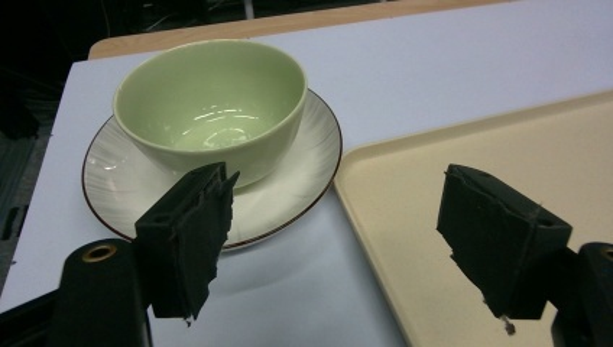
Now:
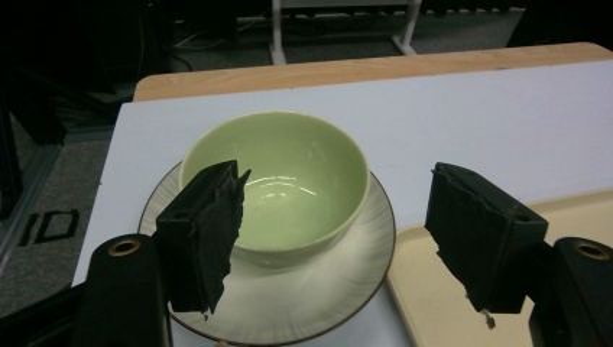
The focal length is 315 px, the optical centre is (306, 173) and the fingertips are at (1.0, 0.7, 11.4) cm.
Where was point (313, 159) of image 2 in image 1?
[258, 87]
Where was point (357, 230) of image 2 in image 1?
[309, 154]
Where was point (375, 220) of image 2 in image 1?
[324, 142]
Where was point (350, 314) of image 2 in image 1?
[293, 218]
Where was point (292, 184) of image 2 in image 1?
[242, 115]
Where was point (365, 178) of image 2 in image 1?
[302, 90]
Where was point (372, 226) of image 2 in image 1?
[322, 148]
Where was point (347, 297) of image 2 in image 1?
[293, 208]
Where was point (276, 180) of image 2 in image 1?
[224, 113]
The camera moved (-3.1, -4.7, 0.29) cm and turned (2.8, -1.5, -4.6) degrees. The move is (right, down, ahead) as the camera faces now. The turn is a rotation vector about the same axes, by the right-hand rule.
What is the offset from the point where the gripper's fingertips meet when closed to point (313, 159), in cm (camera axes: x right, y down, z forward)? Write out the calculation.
In image 1: (258, 87)
Lens distortion: small
Corrected for the turn = (258, 87) rotated by (-2.8, 1.5, 4.6) degrees = (273, 100)
Disparity in y = 100 - 159 = -59 px
Pixels from centre = 100 - 173 = -73 px
Depth = (focal length × move down - pixels from centre × move ahead) / disparity = (315 × (-4.7) - (-73) × 0.29) / (-59) = (-1480.5 - (-21.17)) / (-59) = -1459.33 / (-59) = 24.7 cm
Right of the camera = (x - centre x) × depth / focal length = (313 - 306) × 24.7 / 315 = 0.5 cm
Down from the camera = (y - centre y) × depth / focal length = (159 - 173) × 24.7 / 315 = -1.1 cm
From the fingertips = (right, down, depth) - fingertips = (0.5, -1.1, 24.7) - (1.0, 0.7, 11.4) = (-0.5, -1.8, 13.3) cm
Between the fingers? no
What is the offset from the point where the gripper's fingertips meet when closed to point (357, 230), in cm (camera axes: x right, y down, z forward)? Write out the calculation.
In image 1: (309, 154)
Lens distortion: small
Corrected for the turn = (309, 154) rotated by (-2.8, 1.5, 4.6) degrees = (318, 170)
Disparity in y = 170 - 230 = -60 px
Pixels from centre = 170 - 173 = -3 px
Depth = (focal length × move down - pixels from centre × move ahead) / disparity = (315 × (-4.7) - (-3) × 0.29) / (-60) = (-1480.5 - (-0.87)) / (-60) = -1479.63 / (-60) = 24.7 cm
Right of the camera = (x - centre x) × depth / focal length = (357 - 306) × 24.7 / 315 = 4.0 cm
Down from the camera = (y - centre y) × depth / focal length = (230 - 173) × 24.7 / 315 = 4.5 cm
From the fingertips = (right, down, depth) - fingertips = (4.0, 4.5, 24.7) - (1.0, 0.7, 11.4) = (3.0, 3.8, 13.3) cm
Between the fingers? no
